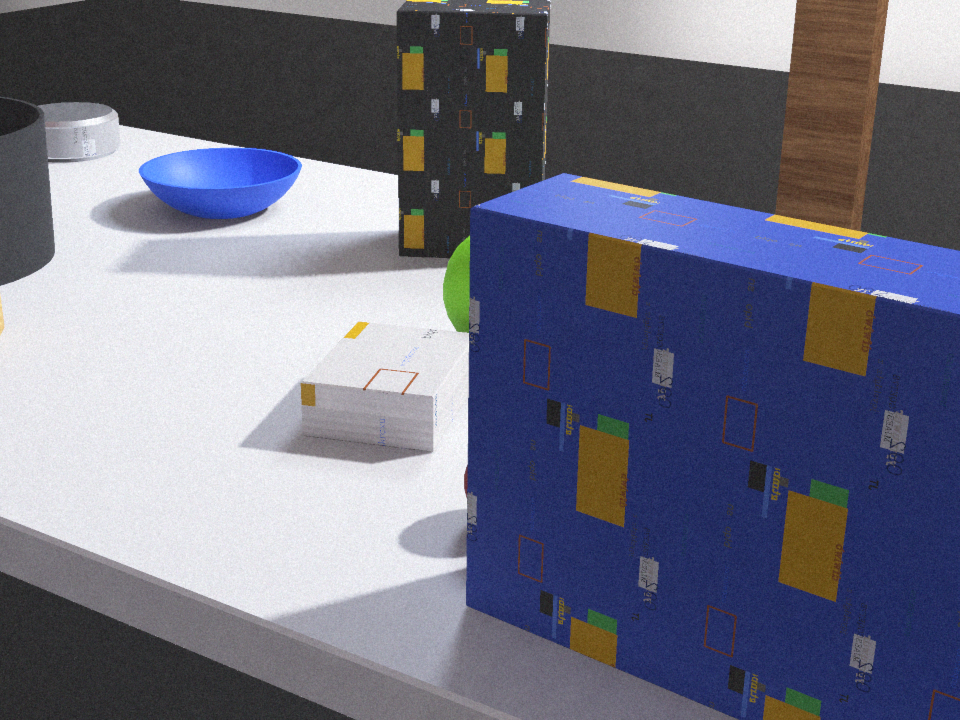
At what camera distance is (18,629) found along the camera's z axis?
1.723 metres

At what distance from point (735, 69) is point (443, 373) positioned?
4.730 metres

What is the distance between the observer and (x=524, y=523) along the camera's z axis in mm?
518

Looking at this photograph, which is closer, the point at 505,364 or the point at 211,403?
the point at 505,364

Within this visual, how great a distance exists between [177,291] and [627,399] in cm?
48.3

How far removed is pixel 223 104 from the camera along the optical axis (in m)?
4.513

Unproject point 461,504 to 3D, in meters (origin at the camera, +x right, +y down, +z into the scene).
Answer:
(-0.008, 0.066, 0.629)

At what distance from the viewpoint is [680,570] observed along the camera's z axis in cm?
48.1

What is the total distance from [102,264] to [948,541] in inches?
25.99

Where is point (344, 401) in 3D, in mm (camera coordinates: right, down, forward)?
(-66, 20, 678)

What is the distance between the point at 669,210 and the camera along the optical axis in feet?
1.593

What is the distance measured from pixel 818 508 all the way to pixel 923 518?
0.111 ft

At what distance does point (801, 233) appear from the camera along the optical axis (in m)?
0.463

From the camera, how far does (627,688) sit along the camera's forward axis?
502mm

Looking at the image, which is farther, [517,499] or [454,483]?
[454,483]

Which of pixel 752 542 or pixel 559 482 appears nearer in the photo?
pixel 752 542

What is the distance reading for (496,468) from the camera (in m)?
0.518
